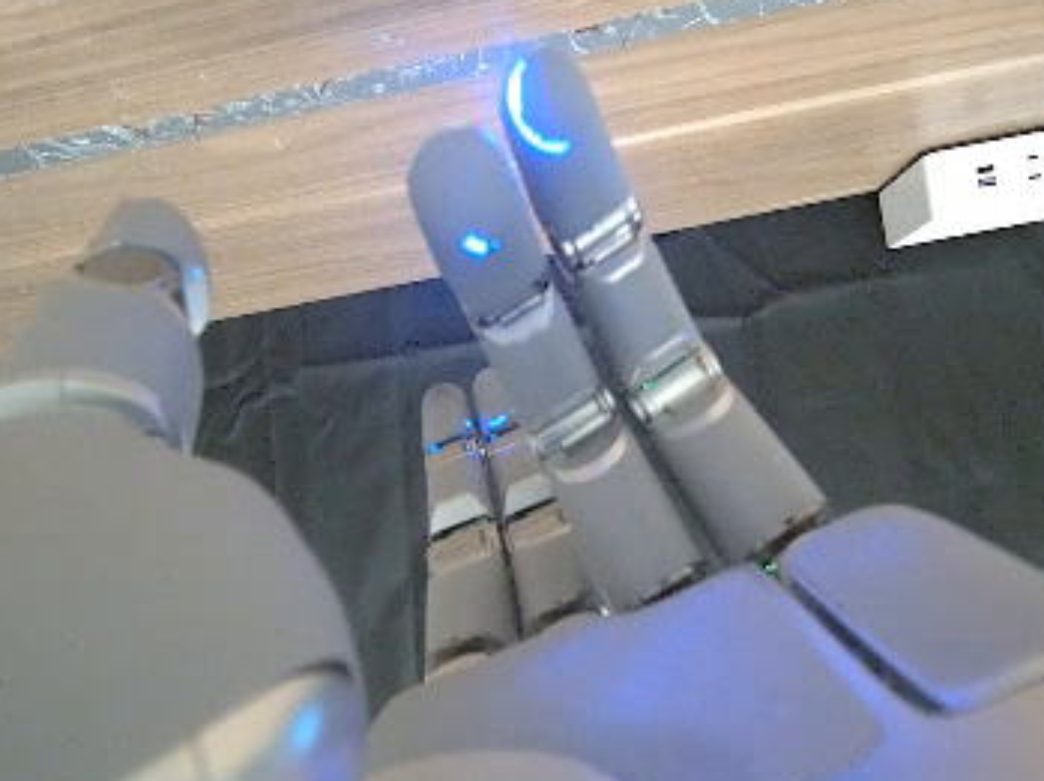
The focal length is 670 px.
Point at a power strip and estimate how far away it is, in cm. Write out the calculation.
Pixel: (1012, 181)
Edge pixels: (996, 142), (1012, 224)
Size in the image = √((1012 - 996)² + (224 - 142)²) = 84 px
Actual size ≈ 6.0 cm
Distance from the camera = focal length · actual size / size in the image = 670 · 6.0 / 84 = 47.9 cm
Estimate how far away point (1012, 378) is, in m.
0.508
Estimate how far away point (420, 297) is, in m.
0.542
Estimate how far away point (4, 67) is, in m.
0.233
